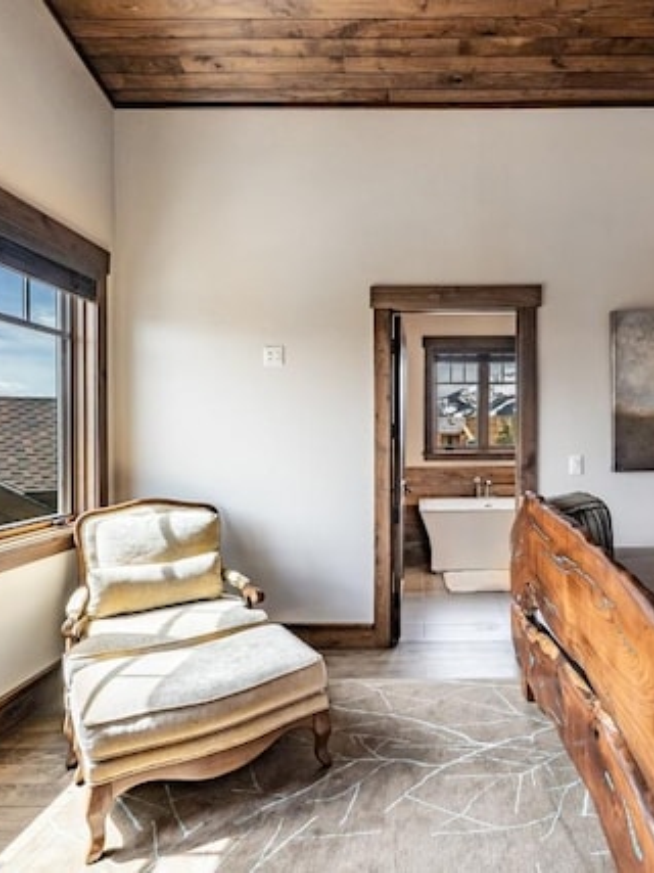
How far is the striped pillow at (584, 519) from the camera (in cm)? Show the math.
Opposite edges: (548, 497), (614, 556)
True span ≈ 34.0 cm
Span in the image = √((614 − 548)² + (556 − 497)²) = 89 px
Focal length ≈ 580 px
Depth = focal length × true span ÷ span in the image = 580 × 34.0 ÷ 89 = 221.6 cm
